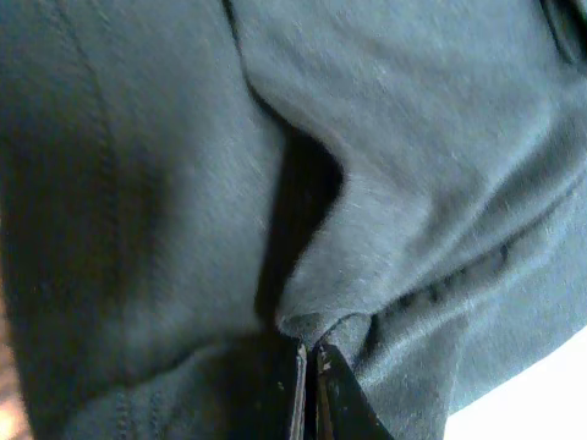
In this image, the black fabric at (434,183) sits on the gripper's right.
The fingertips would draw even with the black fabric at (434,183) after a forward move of 3.8 cm.
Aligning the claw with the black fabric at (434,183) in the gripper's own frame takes 3.6 cm right and 3.1 cm up.
